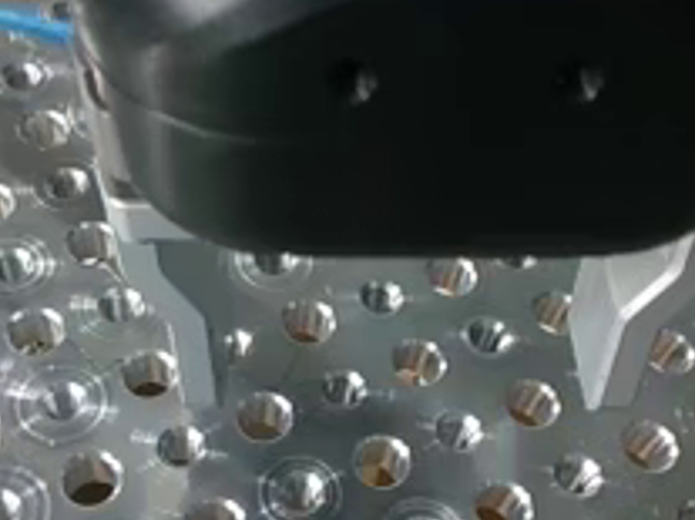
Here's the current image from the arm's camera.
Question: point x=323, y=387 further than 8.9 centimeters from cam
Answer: yes

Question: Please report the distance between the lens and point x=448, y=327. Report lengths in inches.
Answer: Roughly 7.0 inches.

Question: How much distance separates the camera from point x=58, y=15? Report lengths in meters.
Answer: Depth: 0.210 meters.

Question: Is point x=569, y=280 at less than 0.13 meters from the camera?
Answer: no

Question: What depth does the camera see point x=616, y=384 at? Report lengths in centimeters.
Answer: About 16.3 centimeters.

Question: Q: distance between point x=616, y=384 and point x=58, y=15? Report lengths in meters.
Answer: roughly 0.132 meters

